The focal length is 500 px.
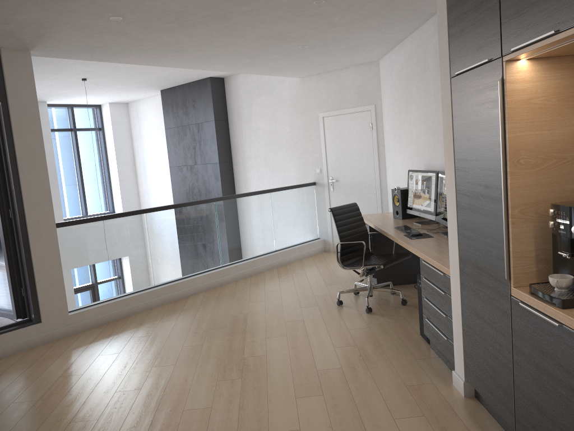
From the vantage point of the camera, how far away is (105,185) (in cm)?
1110

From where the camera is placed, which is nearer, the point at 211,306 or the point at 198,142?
the point at 211,306

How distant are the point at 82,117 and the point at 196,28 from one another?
736cm

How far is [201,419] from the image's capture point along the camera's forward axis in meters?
3.04

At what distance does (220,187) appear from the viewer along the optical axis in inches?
346

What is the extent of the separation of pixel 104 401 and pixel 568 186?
3101 mm

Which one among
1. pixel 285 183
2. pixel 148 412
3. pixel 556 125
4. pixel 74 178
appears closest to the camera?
pixel 556 125

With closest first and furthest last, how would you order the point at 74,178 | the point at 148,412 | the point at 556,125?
the point at 556,125, the point at 148,412, the point at 74,178

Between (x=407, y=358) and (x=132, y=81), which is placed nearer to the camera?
(x=407, y=358)

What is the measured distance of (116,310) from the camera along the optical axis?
5.22m

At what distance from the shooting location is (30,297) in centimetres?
462

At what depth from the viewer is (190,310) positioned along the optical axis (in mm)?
5315

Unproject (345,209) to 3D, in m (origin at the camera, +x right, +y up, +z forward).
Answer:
(0.60, 0.06, 5.08)

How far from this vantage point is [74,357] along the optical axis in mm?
4266

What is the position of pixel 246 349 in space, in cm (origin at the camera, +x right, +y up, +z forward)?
(-33, -110, 408)

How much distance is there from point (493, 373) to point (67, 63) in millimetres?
6278

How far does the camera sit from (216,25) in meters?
4.25

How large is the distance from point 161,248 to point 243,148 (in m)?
3.44

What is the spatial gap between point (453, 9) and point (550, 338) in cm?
175

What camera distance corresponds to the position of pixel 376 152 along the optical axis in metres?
6.93

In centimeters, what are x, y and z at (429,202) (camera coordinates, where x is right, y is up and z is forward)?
(136, 13, 477)

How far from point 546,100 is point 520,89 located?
13cm

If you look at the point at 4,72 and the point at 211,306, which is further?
the point at 211,306
